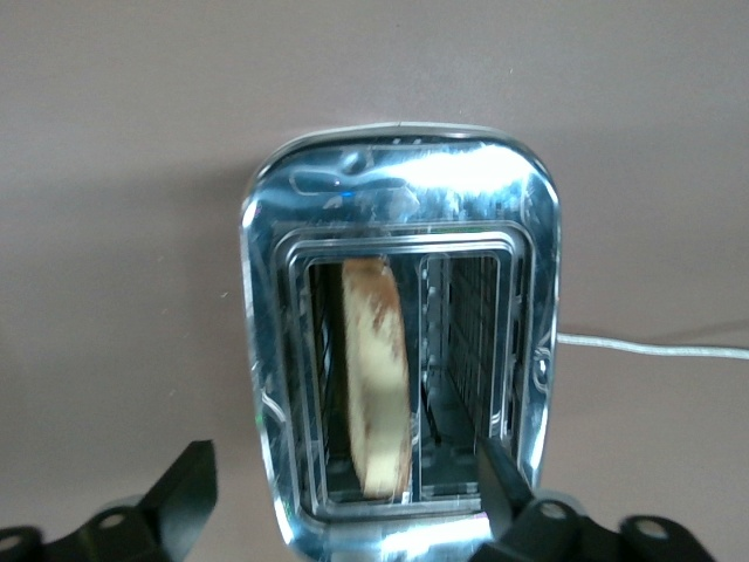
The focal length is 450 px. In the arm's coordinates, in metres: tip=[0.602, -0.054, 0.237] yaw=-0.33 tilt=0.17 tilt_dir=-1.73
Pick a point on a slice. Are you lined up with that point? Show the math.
Slice: pixel (377, 375)
Going straight down, the gripper lands at: (349, 394)
Offset right in the picture ≈ 0.013 m
Offset up in the picture ≈ 0.012 m
Picture right, in the arm's axes = (cos(yaw), sin(yaw)) = (cos(-0.33), sin(-0.33)) = (0.946, -0.324)
Picture up, in the arm's axes = (-sin(yaw), cos(yaw)) = (0.324, 0.946)
Move = offset right × picture right + offset up × picture up = 0.013 × (0.946, -0.324) + 0.012 × (0.324, 0.946) = (0.016, 0.007) m
Target = tip + move = (0.602, -0.054) + (0.016, 0.007) = (0.618, -0.047) m
Length of the move = √(0.016² + 0.007²) = 0.017 m
Lined up (within 0.02 m)? 0.017 < 0.02, so yes
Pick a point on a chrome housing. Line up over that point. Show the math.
Chrome housing: pixel (400, 208)
Going straight down, the gripper lands at: (349, 394)
Offset right in the picture ≈ 0.024 m
Offset up in the picture ≈ 0.079 m
Picture right, in the arm's axes = (cos(yaw), sin(yaw)) = (cos(-0.33), sin(-0.33)) = (0.946, -0.324)
Picture up, in the arm's axes = (-sin(yaw), cos(yaw)) = (0.324, 0.946)
Move = offset right × picture right + offset up × picture up = 0.024 × (0.946, -0.324) + 0.079 × (0.324, 0.946) = (0.048, 0.067) m
Target = tip + move = (0.602, -0.054) + (0.048, 0.067) = (0.650, 0.013) m
Length of the move = √(0.048² + 0.067²) = 0.082 m
Lined up to begin with (within 0.02 m)? 0.082 ≥ 0.02, so no
